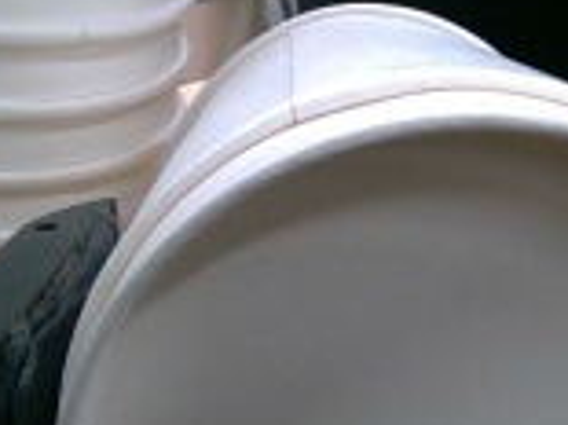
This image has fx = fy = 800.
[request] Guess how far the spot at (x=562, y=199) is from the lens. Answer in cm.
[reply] 7.1
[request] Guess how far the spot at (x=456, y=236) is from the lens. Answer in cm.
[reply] 7.2
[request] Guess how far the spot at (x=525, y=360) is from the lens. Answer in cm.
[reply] 7.4
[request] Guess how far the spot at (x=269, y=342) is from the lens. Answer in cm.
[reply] 7.4
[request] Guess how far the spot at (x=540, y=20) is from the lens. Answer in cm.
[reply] 129.5
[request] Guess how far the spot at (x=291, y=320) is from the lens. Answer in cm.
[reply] 7.4
